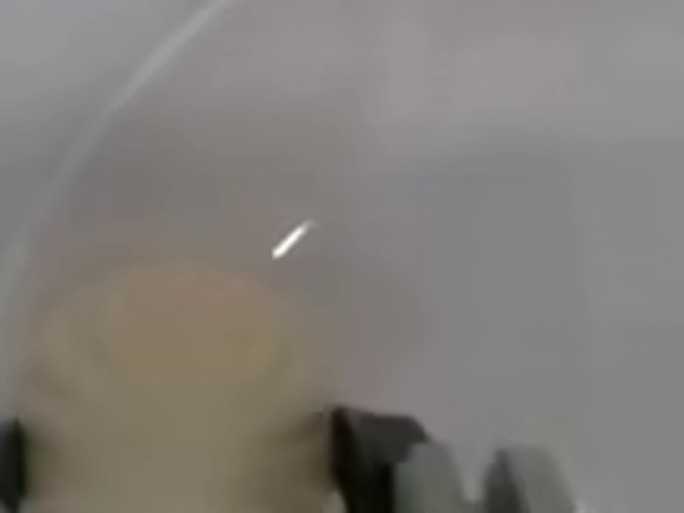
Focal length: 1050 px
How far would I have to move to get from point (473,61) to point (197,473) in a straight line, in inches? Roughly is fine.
Estimated: 4 inches.
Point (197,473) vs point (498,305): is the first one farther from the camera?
No
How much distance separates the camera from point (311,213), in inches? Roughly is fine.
Its depth is about 10 inches.
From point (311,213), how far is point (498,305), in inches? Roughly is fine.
I'd say 2 inches.
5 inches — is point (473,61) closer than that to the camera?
No
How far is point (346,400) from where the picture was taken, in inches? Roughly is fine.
10 inches.
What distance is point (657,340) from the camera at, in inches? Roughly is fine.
About 10 inches.
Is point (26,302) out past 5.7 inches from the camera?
Yes
